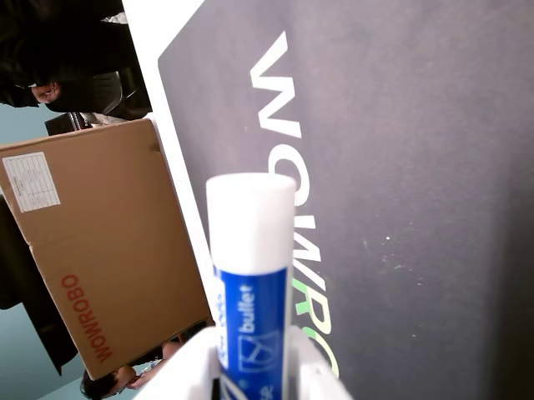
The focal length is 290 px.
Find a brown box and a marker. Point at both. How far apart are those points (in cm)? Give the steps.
Brown box: at (92, 251), depth ≈ 45.8 cm
Marker: at (250, 284), depth ≈ 7.2 cm
Gap in the image plane ≈ 27.4 cm
Depth gap = 45.8 − 7.2 = 38.6 cm
Straight-line distance = √(gap in the image plane² + depth gap²) = √(27.4² + 38.6²) = 47.3 cm
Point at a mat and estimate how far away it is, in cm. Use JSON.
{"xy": [416, 166], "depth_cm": 10.6}
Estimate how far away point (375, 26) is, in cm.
10.3
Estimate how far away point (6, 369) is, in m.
2.223
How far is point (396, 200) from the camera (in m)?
0.118
